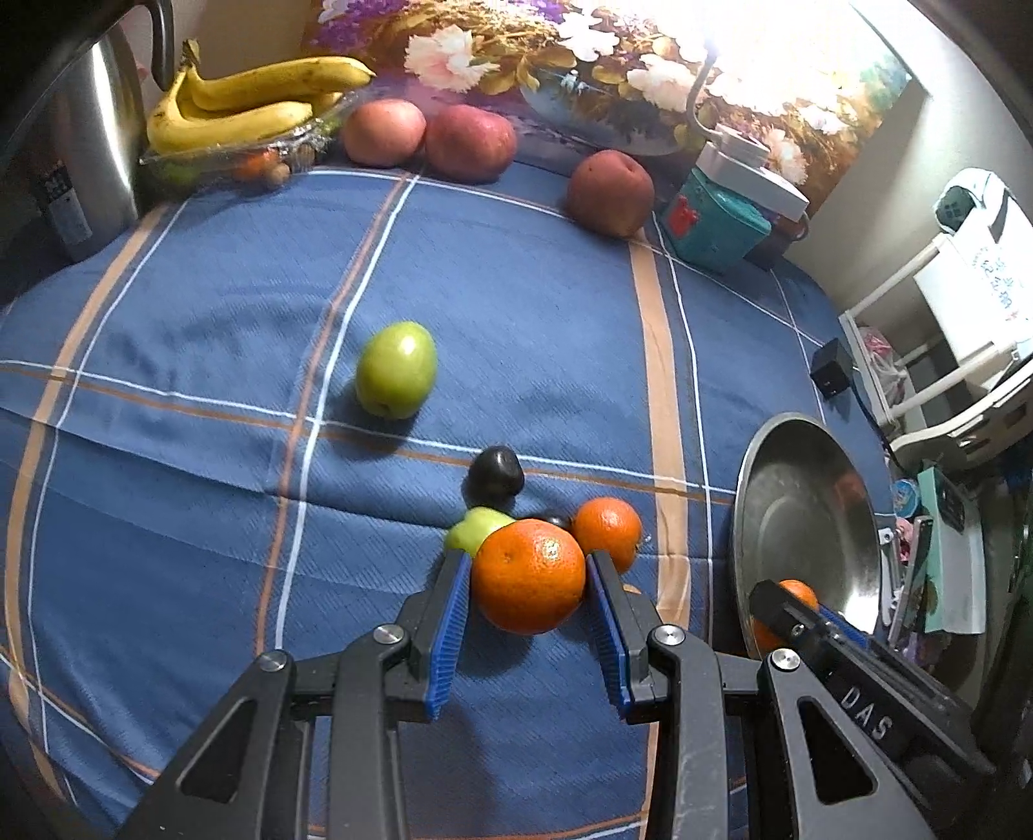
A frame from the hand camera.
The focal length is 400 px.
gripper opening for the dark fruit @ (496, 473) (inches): 1.0
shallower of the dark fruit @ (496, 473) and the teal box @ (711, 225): dark fruit
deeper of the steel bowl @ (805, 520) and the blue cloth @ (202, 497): steel bowl
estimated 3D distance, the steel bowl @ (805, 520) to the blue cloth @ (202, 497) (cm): 41.8
